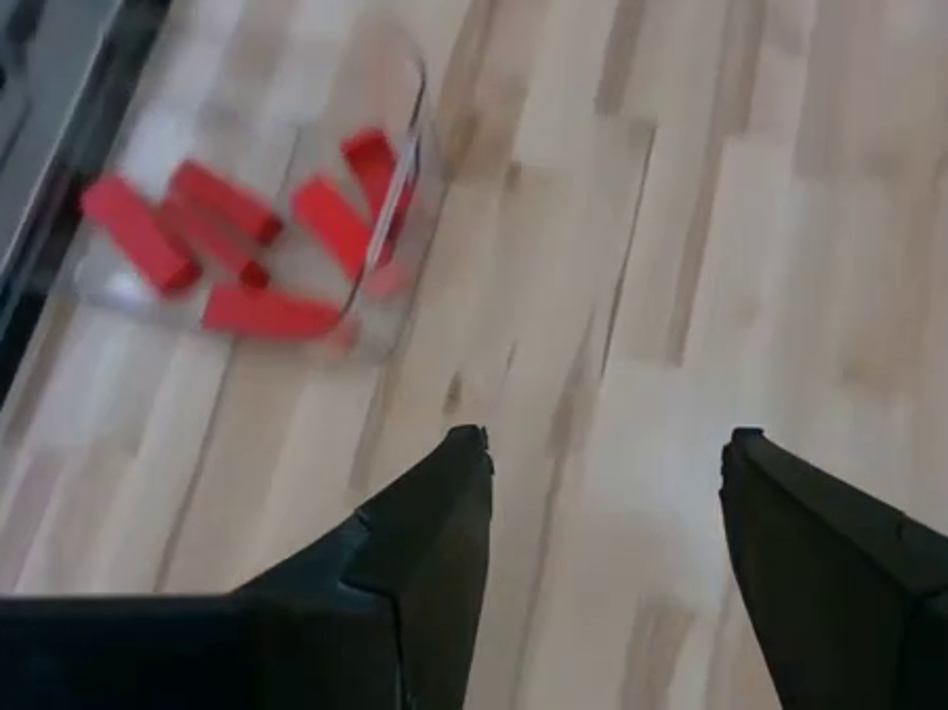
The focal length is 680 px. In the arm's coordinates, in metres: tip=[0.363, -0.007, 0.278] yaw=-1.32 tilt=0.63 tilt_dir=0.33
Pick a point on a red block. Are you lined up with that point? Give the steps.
Red block: pixel (116, 209)
Spot straight below the gripper: (594, 511)
Gap right in the image ≈ -0.298 m
Gap up in the image ≈ 0.185 m
Image right, in the arm's axes = (cos(yaw), sin(yaw)) = (cos(-1.32), sin(-1.32)) = (0.248, -0.969)
Image up, in the arm's axes = (-sin(yaw), cos(yaw)) = (0.969, 0.248)
Move = gap right · image right + gap up · image up = -0.298 · (0.248, -0.969) + 0.185 · (0.969, 0.248) = (0.105, 0.335) m
Goal = tip + move = (0.363, -0.007) + (0.105, 0.335) = (0.468, 0.328) m
Distance to move = √(0.105² + 0.335²) = 0.351 m
Lined up (within 0.02 m)? 0.351 ≥ 0.02, so no
